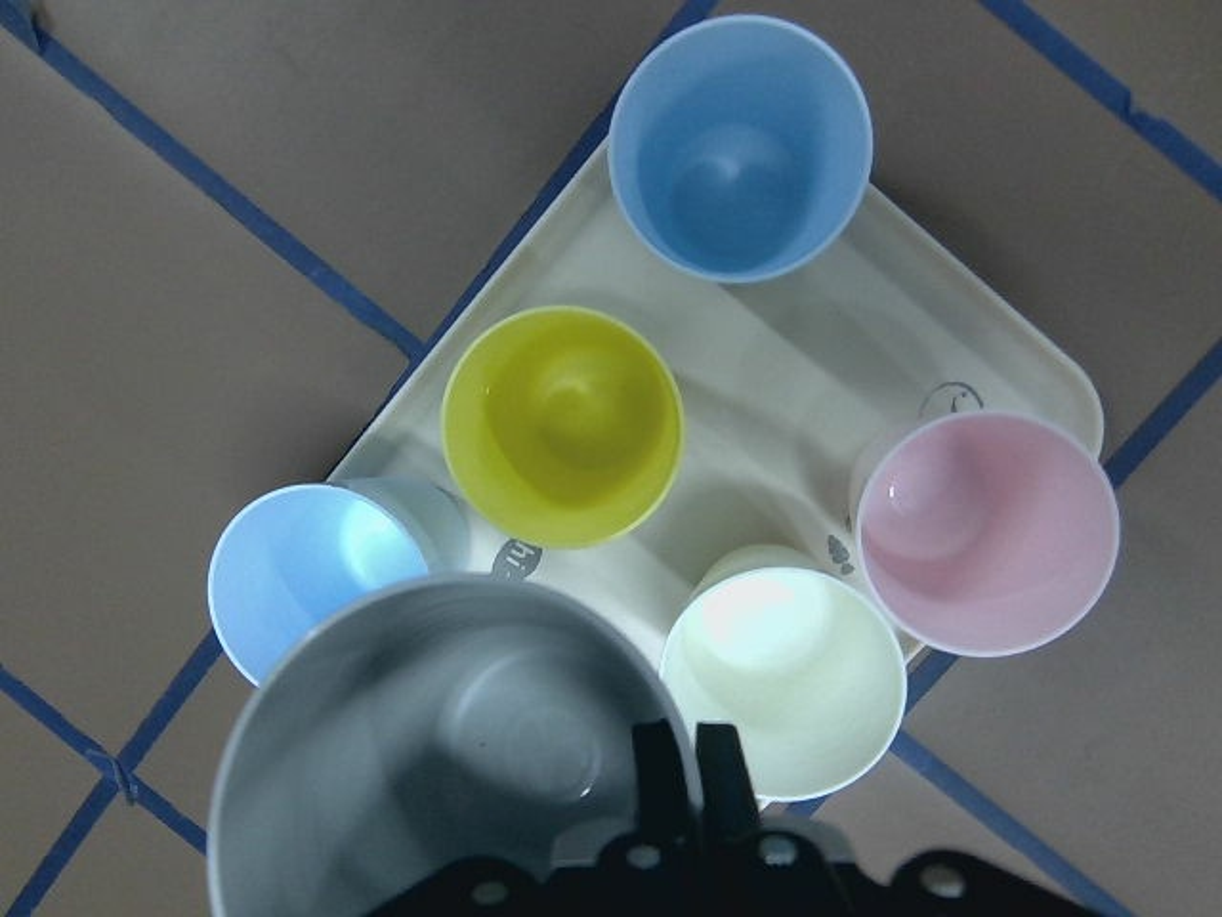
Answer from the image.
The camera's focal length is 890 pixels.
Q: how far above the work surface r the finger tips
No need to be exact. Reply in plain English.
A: To bring its tips level with the work surface, the hand must descend 20 centimetres.
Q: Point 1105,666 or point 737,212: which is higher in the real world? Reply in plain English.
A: Of point 1105,666 and point 737,212, point 737,212 is higher.
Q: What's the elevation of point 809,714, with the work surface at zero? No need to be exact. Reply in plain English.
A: Measured up from the work surface, point 809,714 is at 4 centimetres.
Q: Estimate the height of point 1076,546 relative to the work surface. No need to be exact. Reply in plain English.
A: Measured up from the work surface, point 1076,546 is at 7 centimetres.
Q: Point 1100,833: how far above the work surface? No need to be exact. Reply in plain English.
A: Measured up from the work surface, point 1100,833 is at 0 centimetres.
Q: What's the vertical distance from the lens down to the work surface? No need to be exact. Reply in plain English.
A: The lens's height over the work surface is 35 centimetres.
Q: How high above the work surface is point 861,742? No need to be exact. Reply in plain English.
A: Measured up from the work surface, point 861,742 is at 8 centimetres.
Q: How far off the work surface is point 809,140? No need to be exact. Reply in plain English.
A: Measured up from the work surface, point 809,140 is at 5 centimetres.
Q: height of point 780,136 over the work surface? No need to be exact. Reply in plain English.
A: Measured up from the work surface, point 780,136 is at 4 centimetres.
